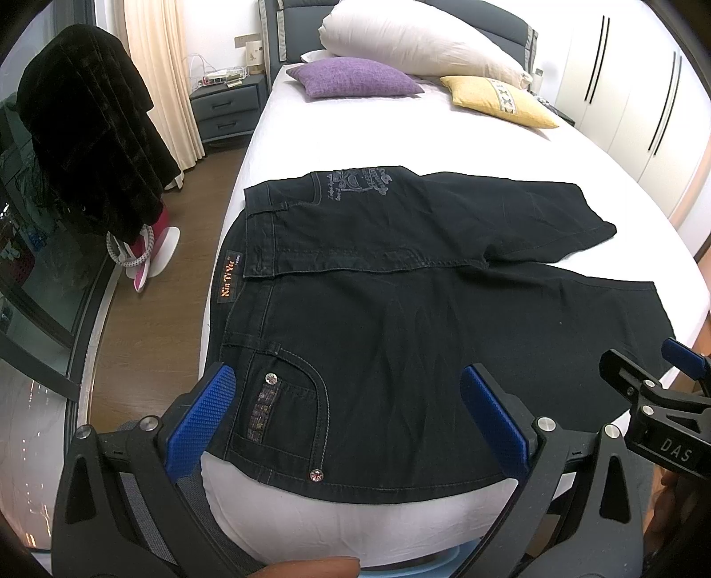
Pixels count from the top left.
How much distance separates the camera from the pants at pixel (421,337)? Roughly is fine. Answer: 28 centimeters.
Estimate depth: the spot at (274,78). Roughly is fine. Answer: Around 143 centimeters.
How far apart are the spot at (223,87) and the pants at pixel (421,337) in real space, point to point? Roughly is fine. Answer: My estimate is 189 centimeters.
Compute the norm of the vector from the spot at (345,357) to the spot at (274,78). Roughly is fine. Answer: 195 centimeters
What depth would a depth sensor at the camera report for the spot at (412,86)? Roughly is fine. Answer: The depth is 81 centimeters.
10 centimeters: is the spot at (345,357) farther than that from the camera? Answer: yes
